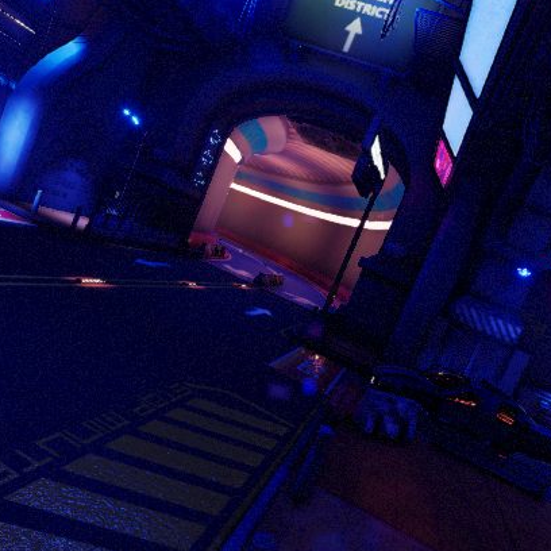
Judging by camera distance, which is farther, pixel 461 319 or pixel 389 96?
pixel 389 96

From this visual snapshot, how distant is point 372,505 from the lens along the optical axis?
642cm

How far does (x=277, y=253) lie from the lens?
197 ft

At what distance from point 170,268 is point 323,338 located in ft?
28.3

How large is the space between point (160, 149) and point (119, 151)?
248cm

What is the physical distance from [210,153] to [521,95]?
19.0 m

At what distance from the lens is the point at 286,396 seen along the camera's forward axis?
10.2 metres

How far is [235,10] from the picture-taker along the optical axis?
21616 millimetres

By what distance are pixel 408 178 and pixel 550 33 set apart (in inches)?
460

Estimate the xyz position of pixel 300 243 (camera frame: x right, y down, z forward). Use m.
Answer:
(3.43, -4.11, 57.51)

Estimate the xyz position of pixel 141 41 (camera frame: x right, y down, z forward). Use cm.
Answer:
(-718, -1258, 2423)

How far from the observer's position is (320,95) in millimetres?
25560

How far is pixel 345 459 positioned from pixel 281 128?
2914 centimetres

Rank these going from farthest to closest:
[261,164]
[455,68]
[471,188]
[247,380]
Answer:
[261,164]
[471,188]
[455,68]
[247,380]

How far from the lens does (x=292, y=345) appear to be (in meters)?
15.7

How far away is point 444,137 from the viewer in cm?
1614

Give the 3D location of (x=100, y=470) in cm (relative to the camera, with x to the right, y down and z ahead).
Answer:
(-210, 236, 523)

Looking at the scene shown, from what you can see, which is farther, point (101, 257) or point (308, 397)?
point (101, 257)

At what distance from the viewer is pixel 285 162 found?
175 ft

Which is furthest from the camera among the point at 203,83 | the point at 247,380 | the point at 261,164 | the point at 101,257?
the point at 261,164

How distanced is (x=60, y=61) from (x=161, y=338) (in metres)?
16.4

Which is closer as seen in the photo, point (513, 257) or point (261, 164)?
point (513, 257)

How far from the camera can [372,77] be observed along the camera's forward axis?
22.2 meters
